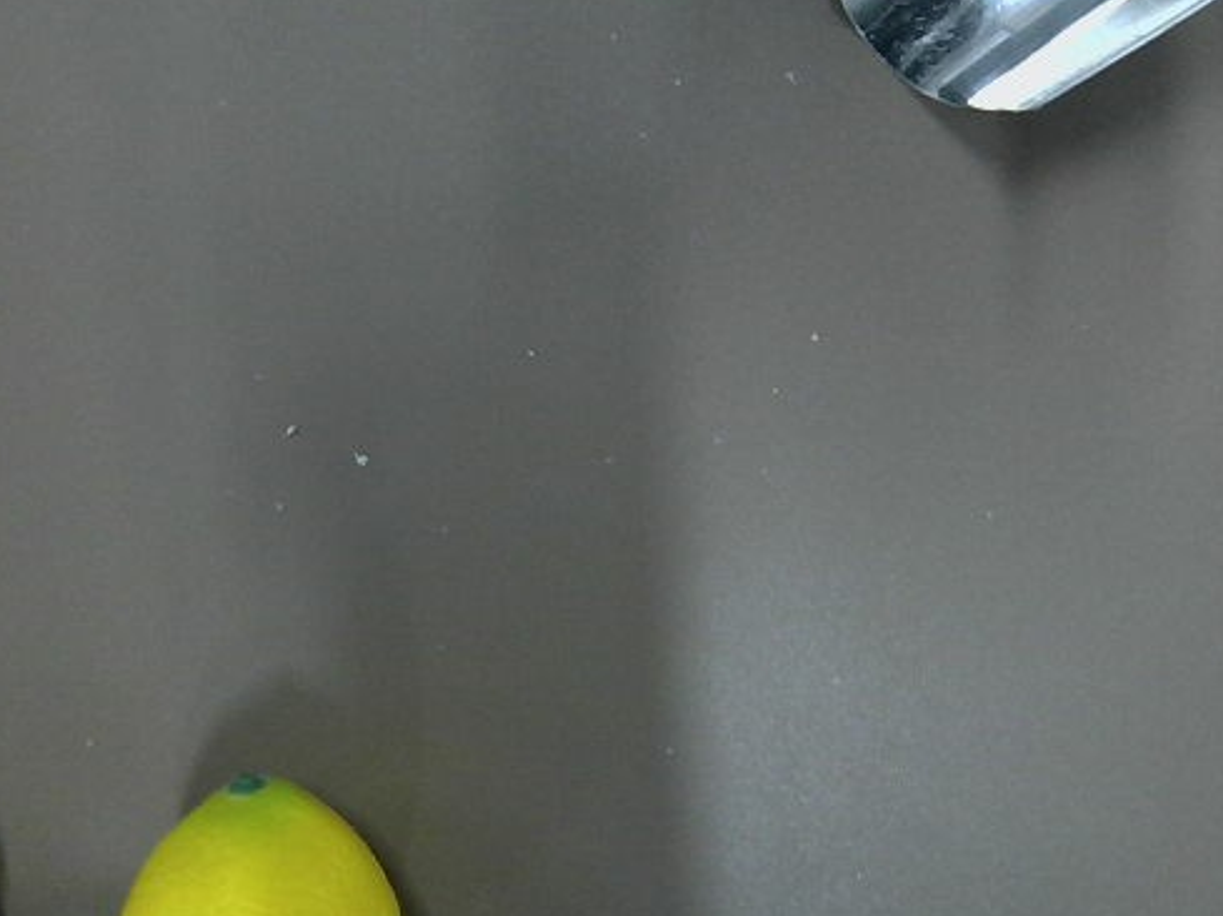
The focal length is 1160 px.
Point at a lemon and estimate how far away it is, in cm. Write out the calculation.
Location: (261, 879)
Endpoints: (143, 869), (381, 869)
Size in pixels = 381 - 143 = 238 px
Physical size ≈ 5.3 cm
Distance = focal length · physical size / size in pixels = 1160 · 5.3 / 238 = 25.8 cm
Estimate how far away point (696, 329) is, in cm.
28.9
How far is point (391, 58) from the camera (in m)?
0.29
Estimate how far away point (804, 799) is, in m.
0.30
